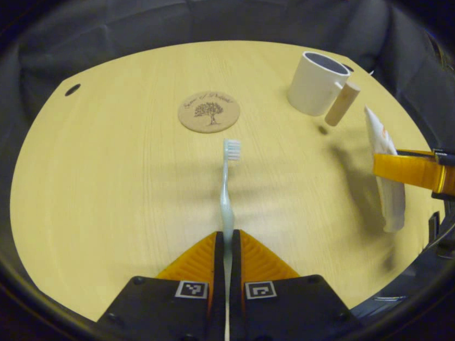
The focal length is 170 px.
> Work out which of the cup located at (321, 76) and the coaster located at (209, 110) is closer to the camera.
the cup
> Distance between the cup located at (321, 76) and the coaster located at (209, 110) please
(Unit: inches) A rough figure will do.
8 inches
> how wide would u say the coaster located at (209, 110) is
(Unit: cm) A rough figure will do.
10 centimeters
